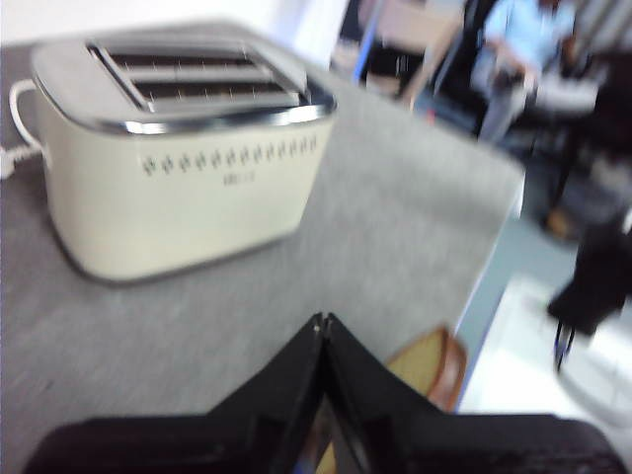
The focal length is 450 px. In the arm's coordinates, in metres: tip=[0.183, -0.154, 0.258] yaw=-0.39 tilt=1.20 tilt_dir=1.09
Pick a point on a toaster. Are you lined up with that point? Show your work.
Toaster: at (189, 168)
Where the gripper would land if lowered straight down: below the picture
Gap right in the picture ≈ -0.085 m
Gap up in the picture ≈ 0.227 m
Picture right, in the arm's axes = (cos(yaw), sin(yaw)) = (cos(-0.39), sin(-0.39)) = (0.925, -0.380)
Picture up, in the arm's axes = (-sin(yaw), cos(yaw)) = (0.380, 0.925)
Move = gap right · picture right + gap up · picture up = -0.085 · (0.925, -0.380) + 0.227 · (0.380, 0.925) = (0.008, 0.242) m
New position = tip + move = (0.183, -0.154) + (0.008, 0.242) = (0.191, 0.088) m
Length of the move = √(0.008² + 0.242²) = 0.242 m
Lined up (within 0.02 m)? 0.242 ≥ 0.02, so no
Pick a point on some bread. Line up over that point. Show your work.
Bread: at (430, 364)
Where the gripper would land if lowered straight down: below the picture
Gap right in the picture ≈ 0.101 m
Gap up in the picture ≈ 0.092 m
Picture right, in the arm's axes = (cos(yaw), sin(yaw)) = (cos(-0.39), sin(-0.39)) = (0.925, -0.380)
Picture up, in the arm's axes = (-sin(yaw), cos(yaw)) = (0.380, 0.925)
Move = gap right · picture right + gap up · picture up = 0.101 · (0.925, -0.380) + 0.092 · (0.380, 0.925) = (0.128, 0.047) m
New position = tip + move = (0.183, -0.154) + (0.128, 0.047) = (0.311, -0.107) m
Length of the move = √(0.128² + 0.047²) = 0.136 m
Lined up already (within 0.02 m)? 0.136 ≥ 0.02, so no
